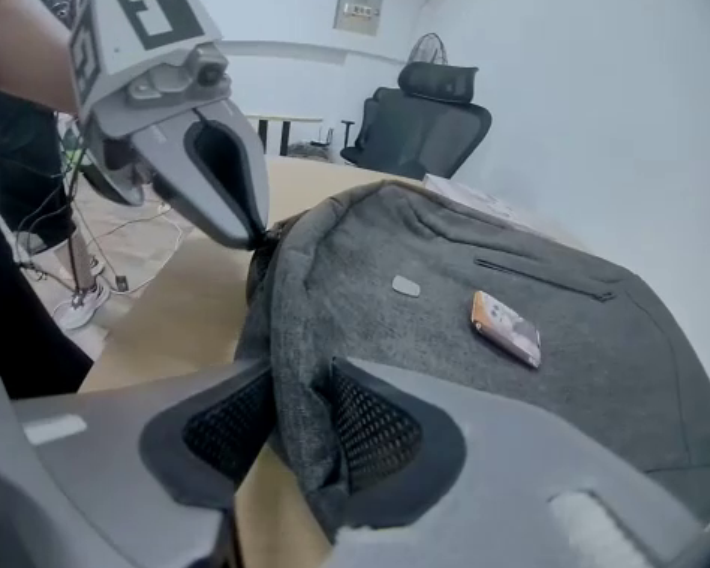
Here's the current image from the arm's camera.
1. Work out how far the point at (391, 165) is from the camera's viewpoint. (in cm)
Approx. 88.6 cm.
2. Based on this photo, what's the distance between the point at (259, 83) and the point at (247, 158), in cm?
Approx. 271.3 cm.
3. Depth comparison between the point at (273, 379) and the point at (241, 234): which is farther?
The point at (241, 234).
